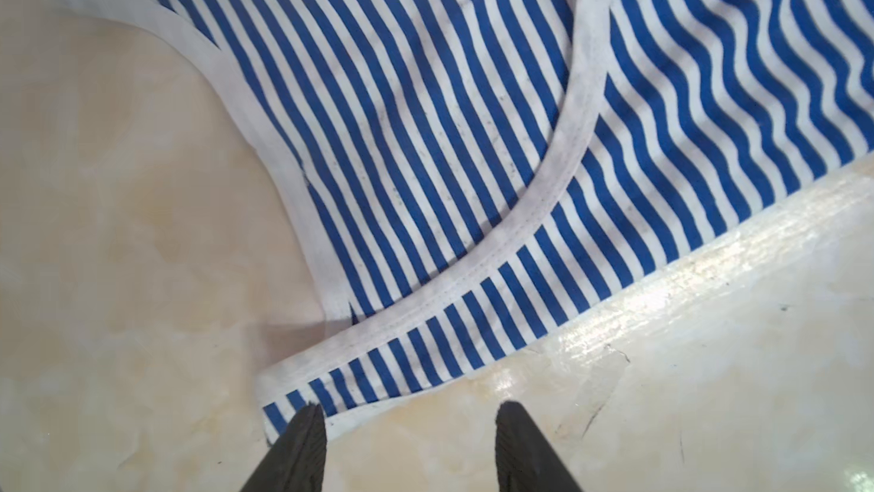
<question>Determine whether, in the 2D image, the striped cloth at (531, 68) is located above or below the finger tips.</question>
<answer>above</answer>
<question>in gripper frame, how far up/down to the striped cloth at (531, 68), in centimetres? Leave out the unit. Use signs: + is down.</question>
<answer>-6</answer>
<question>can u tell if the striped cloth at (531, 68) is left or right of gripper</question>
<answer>right</answer>
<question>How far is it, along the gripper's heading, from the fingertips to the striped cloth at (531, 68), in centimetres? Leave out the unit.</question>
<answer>10</answer>
